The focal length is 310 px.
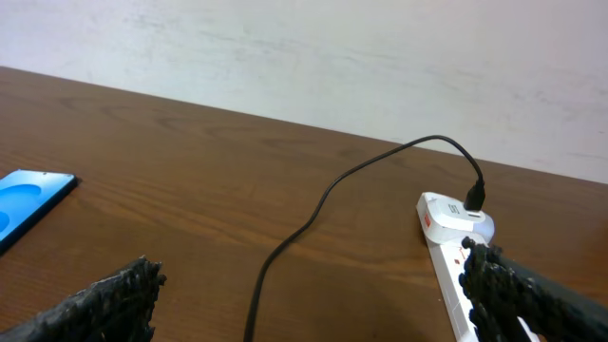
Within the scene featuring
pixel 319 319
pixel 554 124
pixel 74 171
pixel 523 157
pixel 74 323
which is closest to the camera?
pixel 74 323

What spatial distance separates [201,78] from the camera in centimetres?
60.8

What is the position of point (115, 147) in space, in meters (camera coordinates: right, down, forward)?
(-0.277, -0.033, 0.457)

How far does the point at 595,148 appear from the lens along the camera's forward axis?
1.836ft

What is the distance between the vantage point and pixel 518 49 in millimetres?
504

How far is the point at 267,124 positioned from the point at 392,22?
28.4cm

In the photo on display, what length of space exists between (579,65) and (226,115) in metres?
0.616

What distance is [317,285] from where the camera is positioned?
0.294m

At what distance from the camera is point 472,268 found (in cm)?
9.0

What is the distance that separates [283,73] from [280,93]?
0.039 m

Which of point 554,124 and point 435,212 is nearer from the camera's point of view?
point 435,212

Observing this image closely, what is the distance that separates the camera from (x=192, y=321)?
0.248 meters

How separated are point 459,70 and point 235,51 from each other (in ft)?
1.323

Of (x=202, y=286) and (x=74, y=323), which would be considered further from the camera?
(x=202, y=286)

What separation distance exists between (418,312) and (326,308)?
87mm

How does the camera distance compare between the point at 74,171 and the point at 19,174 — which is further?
the point at 74,171

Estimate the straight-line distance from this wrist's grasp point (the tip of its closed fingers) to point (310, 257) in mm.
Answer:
236

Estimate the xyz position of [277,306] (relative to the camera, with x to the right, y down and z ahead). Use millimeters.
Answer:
(-20, 120, 270)

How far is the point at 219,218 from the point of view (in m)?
0.357

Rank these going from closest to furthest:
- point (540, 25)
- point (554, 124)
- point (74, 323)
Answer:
1. point (74, 323)
2. point (540, 25)
3. point (554, 124)

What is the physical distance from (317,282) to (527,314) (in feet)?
0.797

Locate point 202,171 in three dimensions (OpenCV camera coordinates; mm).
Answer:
(-138, 2, 434)

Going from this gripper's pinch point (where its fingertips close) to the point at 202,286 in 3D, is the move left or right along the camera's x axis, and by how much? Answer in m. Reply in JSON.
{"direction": "left", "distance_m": 0.088}

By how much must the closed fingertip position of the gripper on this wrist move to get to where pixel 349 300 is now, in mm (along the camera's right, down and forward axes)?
(44, 86, 189)

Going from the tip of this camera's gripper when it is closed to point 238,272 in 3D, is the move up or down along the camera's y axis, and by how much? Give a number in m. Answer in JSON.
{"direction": "down", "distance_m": 0.063}

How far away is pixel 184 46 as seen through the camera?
1.912ft

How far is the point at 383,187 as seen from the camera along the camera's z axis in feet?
1.508
